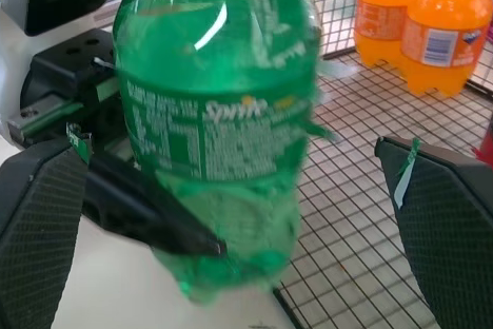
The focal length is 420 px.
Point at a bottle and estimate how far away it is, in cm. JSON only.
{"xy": [216, 111], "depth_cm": 11.5}
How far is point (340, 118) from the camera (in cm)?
35.2
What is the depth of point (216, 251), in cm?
11.7
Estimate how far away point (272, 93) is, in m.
0.116
